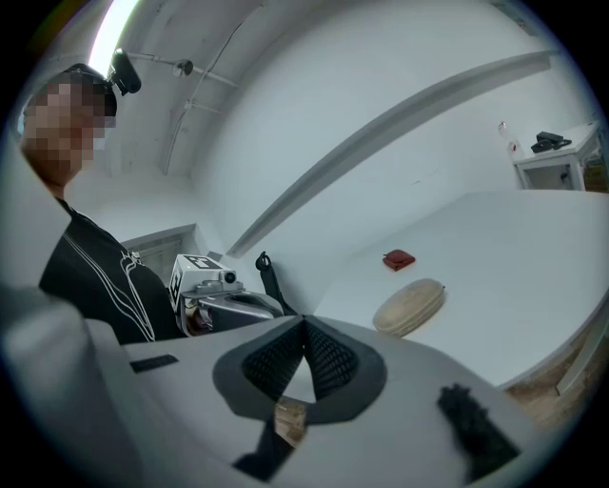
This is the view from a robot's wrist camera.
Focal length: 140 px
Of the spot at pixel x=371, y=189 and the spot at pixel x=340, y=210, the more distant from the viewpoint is the spot at pixel x=340, y=210.
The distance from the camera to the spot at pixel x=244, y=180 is 1.277 metres.
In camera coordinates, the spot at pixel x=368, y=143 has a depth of 0.818 metres.
